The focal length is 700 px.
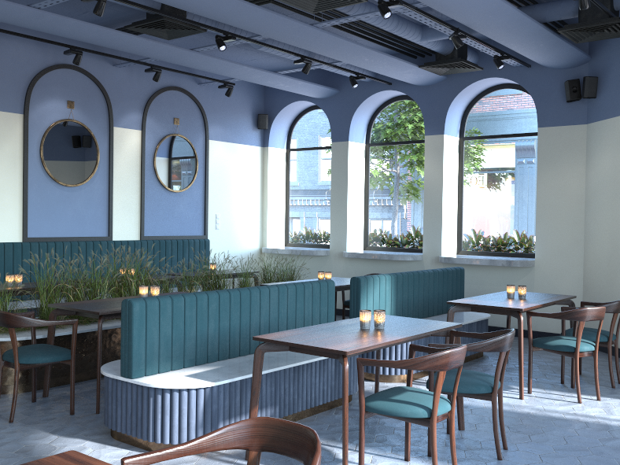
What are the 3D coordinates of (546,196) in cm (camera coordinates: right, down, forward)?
(297, -46, 889)

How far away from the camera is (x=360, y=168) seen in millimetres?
10981

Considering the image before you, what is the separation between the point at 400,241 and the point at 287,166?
8.39 ft

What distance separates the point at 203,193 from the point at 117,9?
3.32 metres

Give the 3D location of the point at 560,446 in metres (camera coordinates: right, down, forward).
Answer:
(1.65, 1.41, 4.66)

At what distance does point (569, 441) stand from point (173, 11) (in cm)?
543

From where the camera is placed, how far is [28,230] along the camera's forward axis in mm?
8339

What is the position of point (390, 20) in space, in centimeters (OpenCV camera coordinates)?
(87, -229, 760)

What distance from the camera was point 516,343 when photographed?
860 cm

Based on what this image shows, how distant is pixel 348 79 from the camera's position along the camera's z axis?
10686mm

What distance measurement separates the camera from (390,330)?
456cm

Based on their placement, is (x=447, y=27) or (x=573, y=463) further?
(x=447, y=27)

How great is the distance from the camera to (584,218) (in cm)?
860

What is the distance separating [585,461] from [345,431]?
165cm

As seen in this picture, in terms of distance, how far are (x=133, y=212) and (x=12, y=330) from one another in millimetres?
4842

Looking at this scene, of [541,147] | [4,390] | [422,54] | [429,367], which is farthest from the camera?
[422,54]

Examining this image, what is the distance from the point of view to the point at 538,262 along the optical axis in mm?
8950

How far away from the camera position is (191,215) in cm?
1046

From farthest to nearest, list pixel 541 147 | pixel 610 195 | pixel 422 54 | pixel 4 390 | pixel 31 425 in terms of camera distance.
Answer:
pixel 422 54 > pixel 541 147 > pixel 610 195 > pixel 4 390 > pixel 31 425

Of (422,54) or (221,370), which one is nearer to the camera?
(221,370)

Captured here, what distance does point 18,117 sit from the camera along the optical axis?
820 centimetres

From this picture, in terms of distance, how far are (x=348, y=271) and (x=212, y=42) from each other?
391 centimetres
